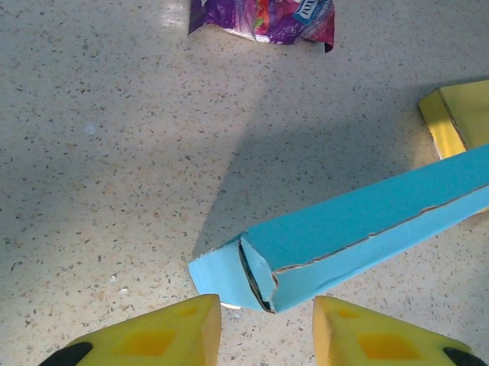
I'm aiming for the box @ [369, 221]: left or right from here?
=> right
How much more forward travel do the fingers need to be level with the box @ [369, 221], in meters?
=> 0.038
